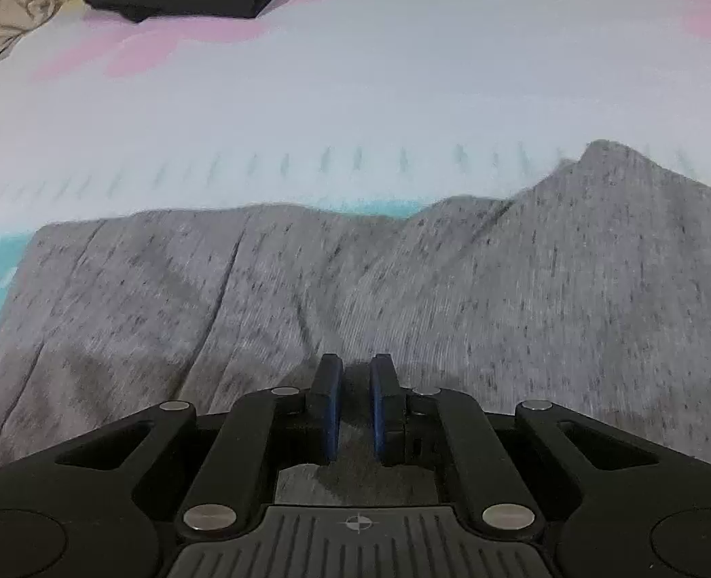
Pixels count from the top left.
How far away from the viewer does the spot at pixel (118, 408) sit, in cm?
About 14.8 cm.
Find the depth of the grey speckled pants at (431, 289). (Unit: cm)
About 17.7 cm.
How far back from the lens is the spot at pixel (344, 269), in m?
About 0.178 m.
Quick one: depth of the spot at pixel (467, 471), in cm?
About 7.3 cm.
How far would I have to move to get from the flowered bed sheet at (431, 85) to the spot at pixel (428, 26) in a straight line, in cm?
About 8.4 cm.
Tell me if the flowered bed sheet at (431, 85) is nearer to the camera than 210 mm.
No.
